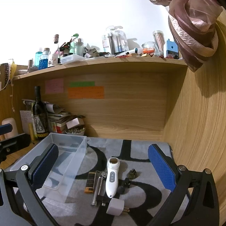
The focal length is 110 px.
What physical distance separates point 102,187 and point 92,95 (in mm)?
434

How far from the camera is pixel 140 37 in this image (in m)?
0.456

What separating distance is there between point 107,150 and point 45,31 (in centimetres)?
89.1

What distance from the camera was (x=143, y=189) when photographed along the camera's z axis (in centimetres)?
23.5

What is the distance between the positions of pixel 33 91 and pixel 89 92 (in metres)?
0.389

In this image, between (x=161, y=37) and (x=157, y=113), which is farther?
(x=157, y=113)

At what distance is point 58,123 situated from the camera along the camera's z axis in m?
0.493

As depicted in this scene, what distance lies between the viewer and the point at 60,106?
0.589 m

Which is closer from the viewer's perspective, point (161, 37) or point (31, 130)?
point (161, 37)

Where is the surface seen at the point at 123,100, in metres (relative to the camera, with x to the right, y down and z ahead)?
(0.053, -0.062, 0.531)

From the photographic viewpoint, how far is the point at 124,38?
42.4 cm

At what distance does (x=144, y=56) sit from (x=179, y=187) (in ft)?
1.027

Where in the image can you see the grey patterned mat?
(140, 205)

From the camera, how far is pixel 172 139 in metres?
0.388

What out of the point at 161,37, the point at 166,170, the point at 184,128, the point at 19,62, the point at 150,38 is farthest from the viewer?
the point at 19,62

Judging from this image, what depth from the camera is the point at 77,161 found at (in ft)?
0.994

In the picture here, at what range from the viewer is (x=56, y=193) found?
0.532 ft

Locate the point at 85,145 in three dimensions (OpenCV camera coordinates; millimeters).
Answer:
(-105, 125, 385)
